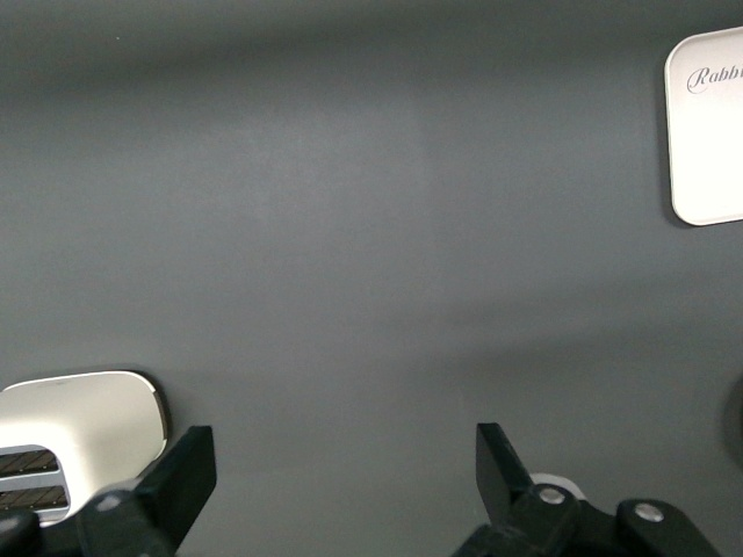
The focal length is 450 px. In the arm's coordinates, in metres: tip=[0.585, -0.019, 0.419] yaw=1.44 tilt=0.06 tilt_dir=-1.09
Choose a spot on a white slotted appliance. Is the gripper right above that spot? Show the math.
White slotted appliance: pixel (71, 429)
Spot straight below the gripper: (383, 291)
Error right in the image ≈ -0.318 m
Error up in the image ≈ -0.120 m
Image right, in the arm's axes = (cos(yaw), sin(yaw)) = (cos(1.44), sin(1.44)) = (0.130, 0.991)
Image up, in the arm's axes = (-sin(yaw), cos(yaw)) = (-0.991, 0.130)
Move = error right · image right + error up · image up = -0.318 · (0.130, 0.991) + (-0.120) · (-0.991, 0.130) = (0.078, -0.331) m
New position = tip + move = (0.585, -0.019) + (0.078, -0.331) = (0.663, -0.350) m
Length of the move = √(0.078² + (-0.331)²) = 0.340 m
Lined up (within 0.02 m)? 0.340 ≥ 0.02, so no
